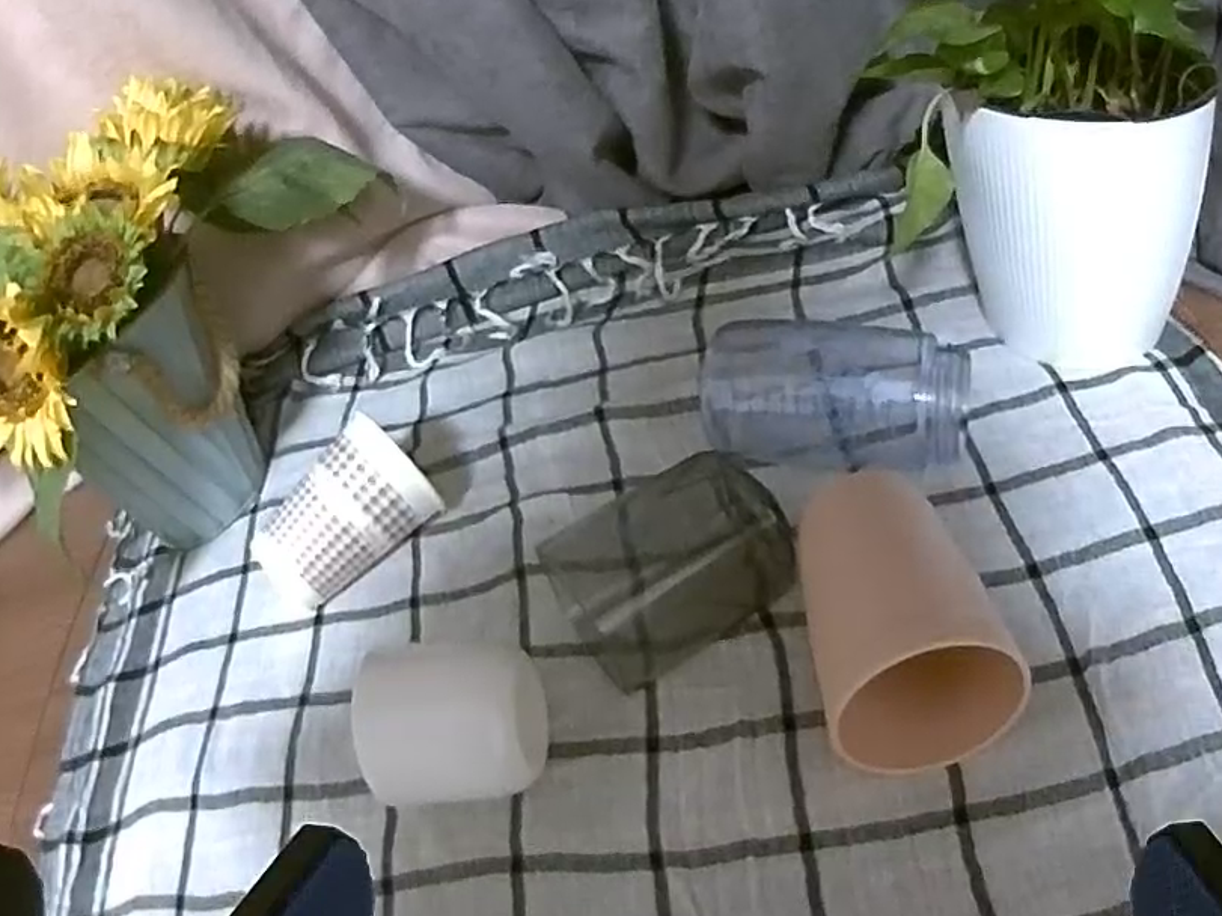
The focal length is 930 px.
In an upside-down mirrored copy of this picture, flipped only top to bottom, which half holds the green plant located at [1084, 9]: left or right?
right

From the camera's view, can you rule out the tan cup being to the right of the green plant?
yes

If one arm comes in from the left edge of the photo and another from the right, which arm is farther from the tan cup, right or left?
left

